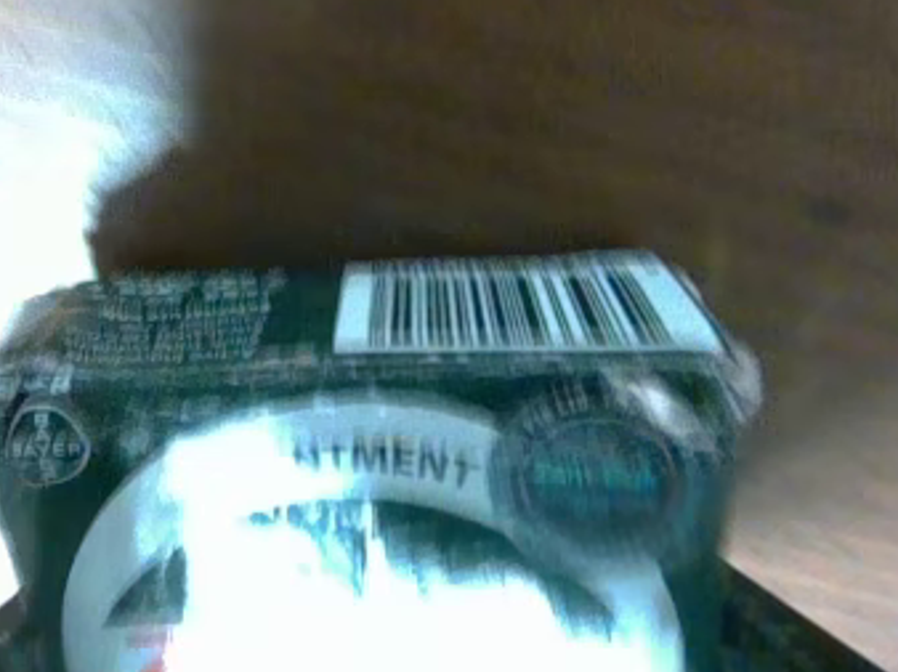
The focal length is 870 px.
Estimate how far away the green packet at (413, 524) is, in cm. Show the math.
Actual size ~ 6.1 cm
Edges: (3, 524), (723, 524)
Size in pixels = 723 - 3 = 720 px
Distance from the camera = focal length * actual size / size in pixels = 870 * 6.1 / 720 = 7.4 cm
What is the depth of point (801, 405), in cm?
9.4
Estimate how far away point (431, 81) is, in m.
0.082
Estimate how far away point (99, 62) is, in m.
0.084
